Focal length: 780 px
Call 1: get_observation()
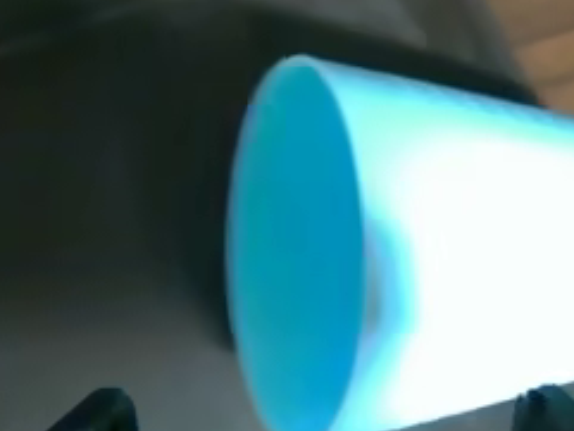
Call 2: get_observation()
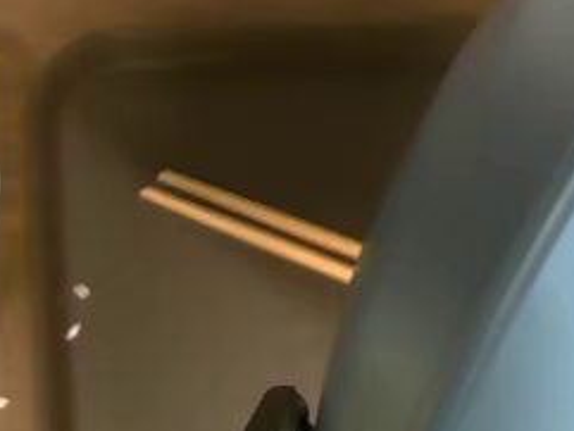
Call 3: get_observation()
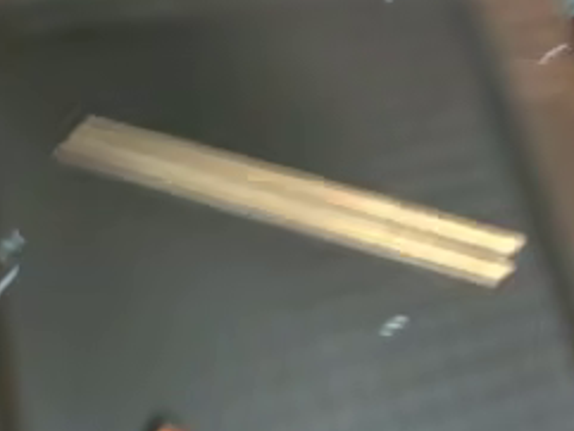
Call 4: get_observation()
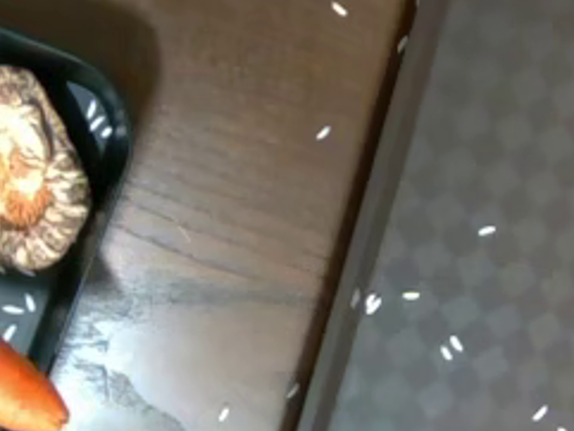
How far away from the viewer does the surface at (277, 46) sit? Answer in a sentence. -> The surface at (277, 46) sits about 26.7 centimetres away.
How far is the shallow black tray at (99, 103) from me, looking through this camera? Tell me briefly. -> Estimated at 25.8 centimetres.
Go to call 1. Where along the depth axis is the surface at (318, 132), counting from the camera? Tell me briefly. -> Maybe 14.4 centimetres.
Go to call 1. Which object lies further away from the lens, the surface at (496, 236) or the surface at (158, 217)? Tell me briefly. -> The surface at (158, 217), by depth.
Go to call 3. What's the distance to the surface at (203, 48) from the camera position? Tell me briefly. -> Approximately 42.6 centimetres.
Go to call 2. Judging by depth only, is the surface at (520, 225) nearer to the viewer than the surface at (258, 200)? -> yes
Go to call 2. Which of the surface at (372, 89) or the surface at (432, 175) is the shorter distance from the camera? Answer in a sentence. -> Pretty sure it's the surface at (432, 175).
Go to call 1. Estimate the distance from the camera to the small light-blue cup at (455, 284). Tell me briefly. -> About 13.1 centimetres.
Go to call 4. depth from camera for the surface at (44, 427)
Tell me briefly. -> About 23.6 centimetres.
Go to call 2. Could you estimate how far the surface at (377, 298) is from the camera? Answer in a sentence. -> I'd estimate 7.6 centimetres.
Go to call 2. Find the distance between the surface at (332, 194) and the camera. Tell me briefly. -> Maybe 40.7 centimetres.
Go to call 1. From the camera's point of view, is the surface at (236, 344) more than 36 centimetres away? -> no
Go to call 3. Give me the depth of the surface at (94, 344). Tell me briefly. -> Roughly 37.1 centimetres from the viewpoint.
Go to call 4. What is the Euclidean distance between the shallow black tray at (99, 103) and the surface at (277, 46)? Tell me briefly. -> ~6.3 centimetres
